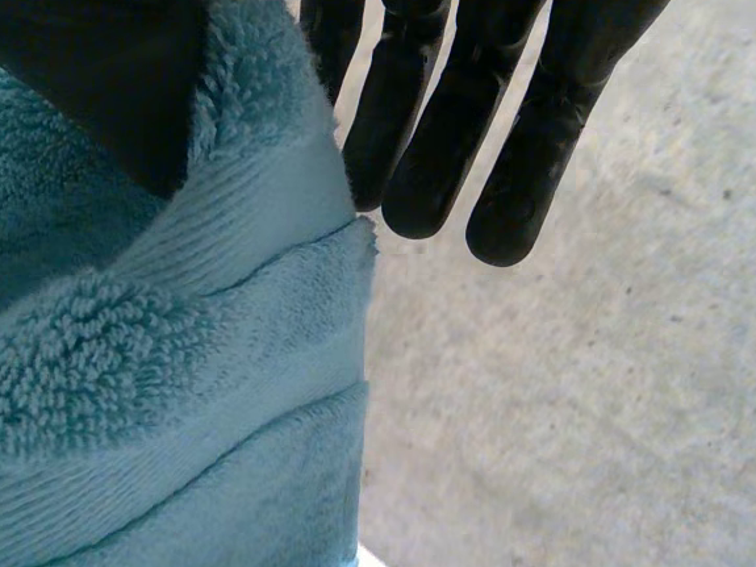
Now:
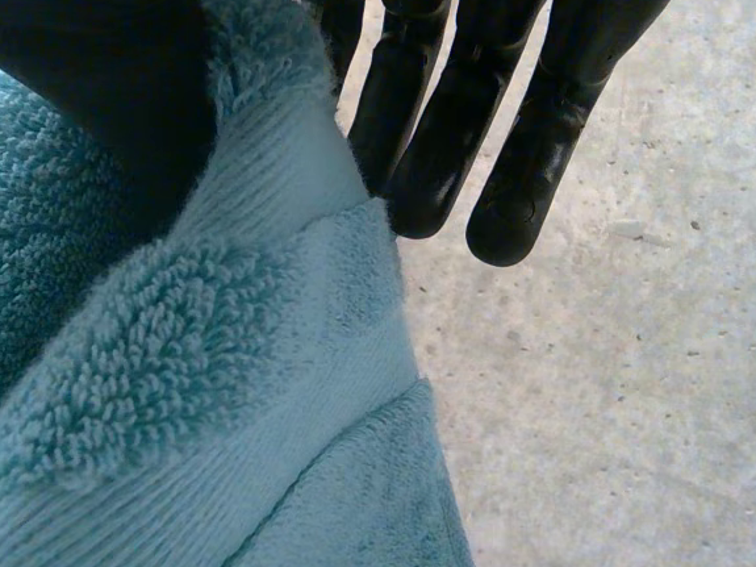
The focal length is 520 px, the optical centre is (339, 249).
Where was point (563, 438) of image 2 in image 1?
[522, 365]
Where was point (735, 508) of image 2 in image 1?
[662, 468]
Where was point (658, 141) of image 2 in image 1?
[722, 97]
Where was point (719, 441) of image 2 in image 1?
[671, 406]
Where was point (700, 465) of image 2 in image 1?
[643, 422]
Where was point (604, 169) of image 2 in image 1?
[655, 111]
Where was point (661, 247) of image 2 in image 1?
[685, 208]
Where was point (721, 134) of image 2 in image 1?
out of view
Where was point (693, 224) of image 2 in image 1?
[726, 193]
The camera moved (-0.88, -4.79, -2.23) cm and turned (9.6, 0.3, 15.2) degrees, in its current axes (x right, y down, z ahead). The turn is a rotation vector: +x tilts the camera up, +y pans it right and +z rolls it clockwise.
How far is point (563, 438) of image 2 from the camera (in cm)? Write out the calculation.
Same point in image 1: (522, 365)
Lens distortion: small
Corrected for the turn = (522, 365) rotated by (-9.6, -0.3, -15.2) degrees = (564, 404)
Shift in y = 404 - 438 = -34 px
Pixels from centre = 404 - 249 = 155 px
Depth = (focal length * move down - pixels from centre * move ahead) / shift = (520 * (-4.79) - 155 * (-2.23)) / (-34) = (-2490.8 - (-345.65)) / (-34) = -2145.15 / (-34) = 63.1 cm
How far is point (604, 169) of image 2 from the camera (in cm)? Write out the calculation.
Same point in image 1: (655, 111)
Lens distortion: small
Corrected for the turn = (655, 111) rotated by (-9.6, -0.3, -15.2) degrees = (604, 127)
Shift in y = 127 - 169 = -42 px
Pixels from centre = 127 - 249 = -122 px
Depth = (focal length * move down - pixels from centre * move ahead) / shift = (520 * (-4.79) - (-122) * (-2.23)) / (-42) = (-2490.8 - 272.06) / (-42) = -2762.86 / (-42) = 65.8 cm
